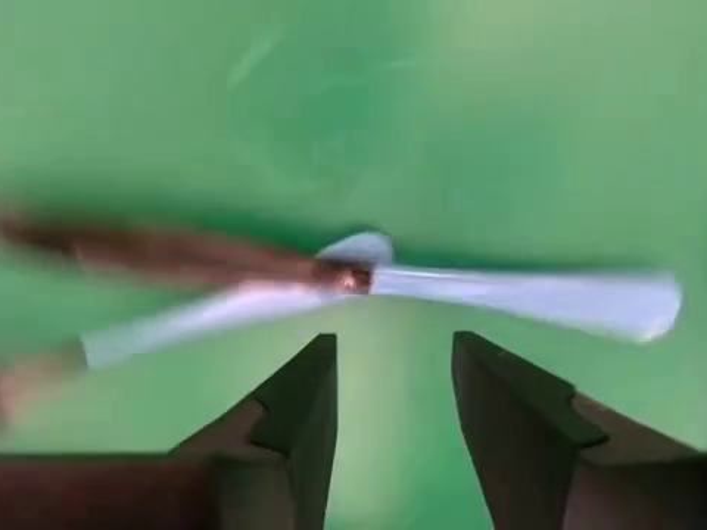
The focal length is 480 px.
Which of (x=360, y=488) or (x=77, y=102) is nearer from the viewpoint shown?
(x=77, y=102)

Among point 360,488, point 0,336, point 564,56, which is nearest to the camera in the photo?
point 564,56

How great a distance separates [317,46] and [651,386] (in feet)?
0.534

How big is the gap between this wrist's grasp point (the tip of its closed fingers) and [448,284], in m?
0.049

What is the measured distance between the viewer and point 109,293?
0.164 metres

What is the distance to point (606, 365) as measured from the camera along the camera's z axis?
0.170 m

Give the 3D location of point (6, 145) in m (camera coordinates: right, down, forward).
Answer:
(-0.107, -0.037, 0.143)

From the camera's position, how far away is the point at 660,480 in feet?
0.146

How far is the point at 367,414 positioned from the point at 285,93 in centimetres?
12.0

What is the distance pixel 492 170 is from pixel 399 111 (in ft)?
0.107

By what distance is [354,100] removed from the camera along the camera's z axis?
0.439ft

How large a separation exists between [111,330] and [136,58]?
95 mm

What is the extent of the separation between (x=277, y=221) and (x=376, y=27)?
0.063 metres

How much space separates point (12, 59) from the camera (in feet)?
0.435

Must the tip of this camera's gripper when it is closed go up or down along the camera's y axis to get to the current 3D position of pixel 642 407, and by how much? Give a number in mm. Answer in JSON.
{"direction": "down", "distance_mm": 34}

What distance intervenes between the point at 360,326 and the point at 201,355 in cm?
6.1

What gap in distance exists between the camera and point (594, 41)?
4.92 inches

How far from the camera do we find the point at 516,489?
2.86 inches

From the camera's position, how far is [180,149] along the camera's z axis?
5.59 inches

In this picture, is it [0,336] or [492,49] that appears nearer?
[492,49]

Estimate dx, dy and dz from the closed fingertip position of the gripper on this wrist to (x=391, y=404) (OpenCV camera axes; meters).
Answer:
(0.005, 0.034, 0.073)

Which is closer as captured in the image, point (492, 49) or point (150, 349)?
point (492, 49)

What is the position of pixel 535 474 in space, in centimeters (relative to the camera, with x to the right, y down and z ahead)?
(2.6, 3.0, 6.7)

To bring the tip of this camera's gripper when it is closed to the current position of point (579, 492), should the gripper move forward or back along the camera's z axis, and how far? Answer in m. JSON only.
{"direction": "back", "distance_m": 0.052}

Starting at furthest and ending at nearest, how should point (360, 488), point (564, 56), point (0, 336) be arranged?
point (360, 488) → point (0, 336) → point (564, 56)

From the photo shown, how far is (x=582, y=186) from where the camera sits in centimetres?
14.2

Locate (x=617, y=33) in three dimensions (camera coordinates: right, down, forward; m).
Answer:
(0.069, -0.060, 0.124)
